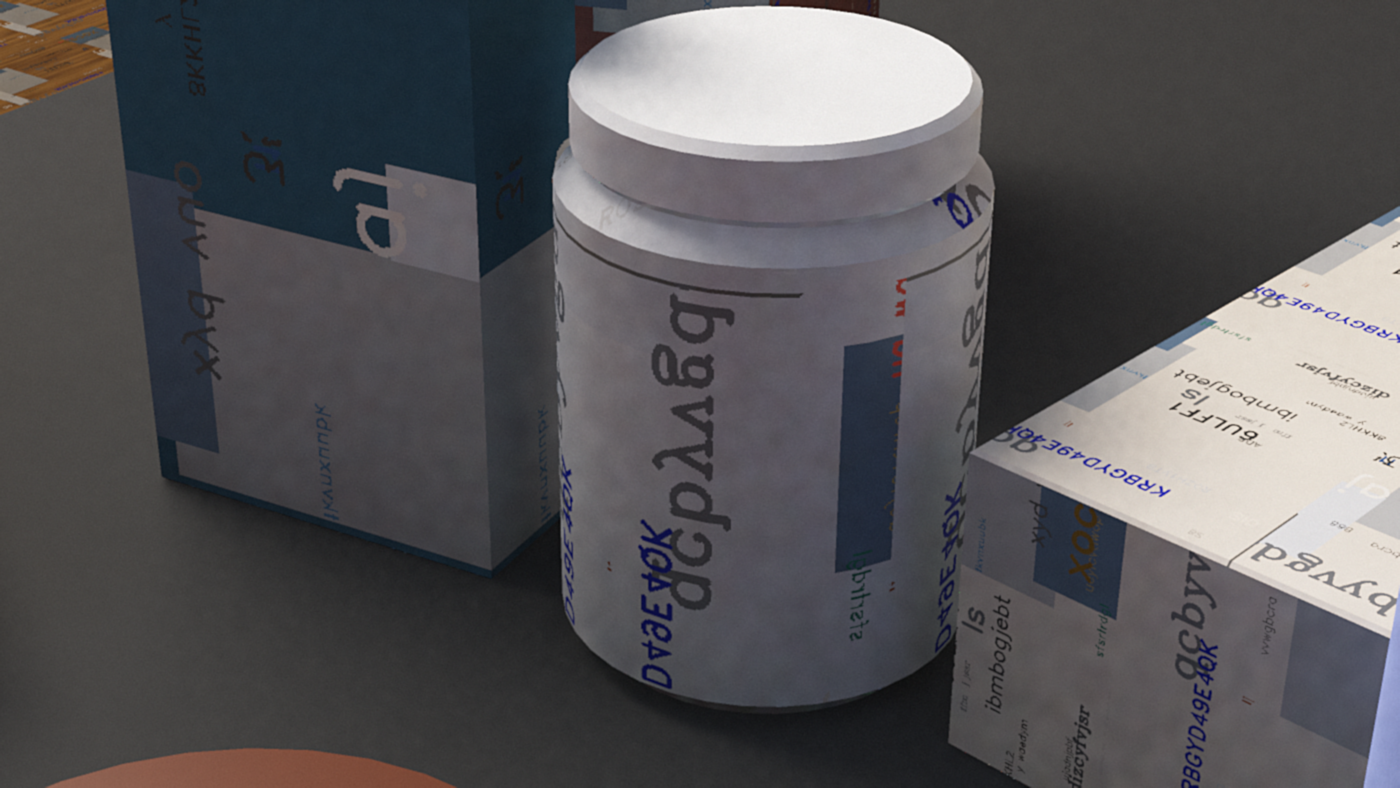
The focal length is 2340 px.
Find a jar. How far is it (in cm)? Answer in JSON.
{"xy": [768, 351], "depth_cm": 39.9}
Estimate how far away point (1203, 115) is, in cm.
71.5
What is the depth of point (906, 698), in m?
0.447
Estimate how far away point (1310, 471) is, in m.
0.398
